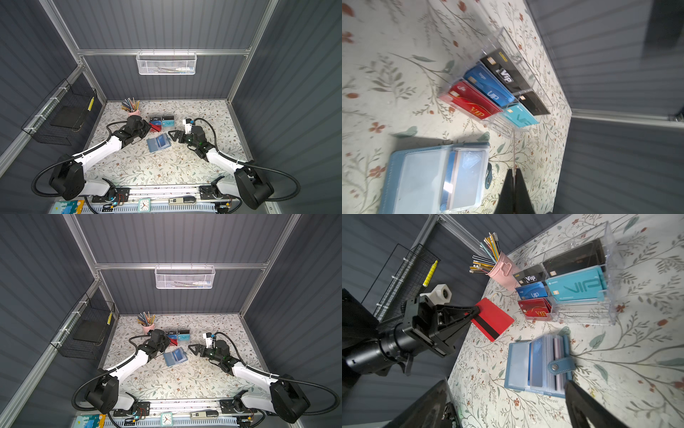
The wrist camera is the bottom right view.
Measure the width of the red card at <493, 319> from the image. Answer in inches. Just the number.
2.0
